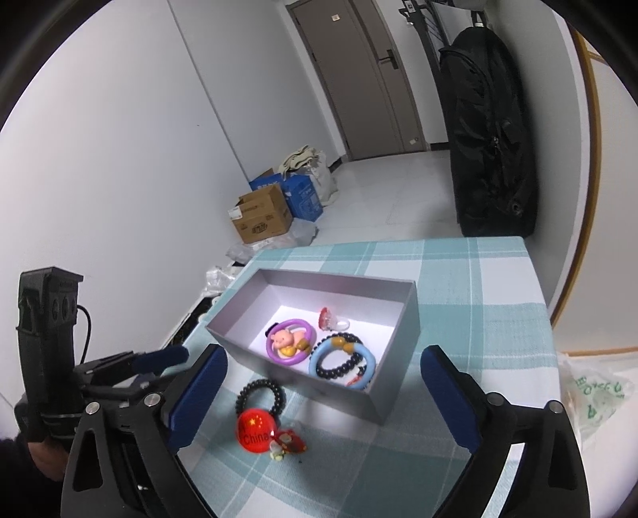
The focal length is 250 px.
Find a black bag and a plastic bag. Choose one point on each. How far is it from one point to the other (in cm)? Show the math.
Black bag: at (495, 180), depth ≈ 31.8 cm
Plastic bag: at (302, 231), depth ≈ 125.4 cm
Gap across the image ≈ 40.8 cm
Depth gap = 125.4 - 31.8 = 93.6 cm
Total distance = sqrt(gap across the image^2 + depth gap^2) = sqrt(40.8^2 + 93.6^2) = 102.1 cm
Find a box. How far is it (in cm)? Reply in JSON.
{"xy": [260, 214], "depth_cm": 115.2}
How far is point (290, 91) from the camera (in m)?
1.630
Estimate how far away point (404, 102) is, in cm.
177.1
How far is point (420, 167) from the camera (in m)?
1.718
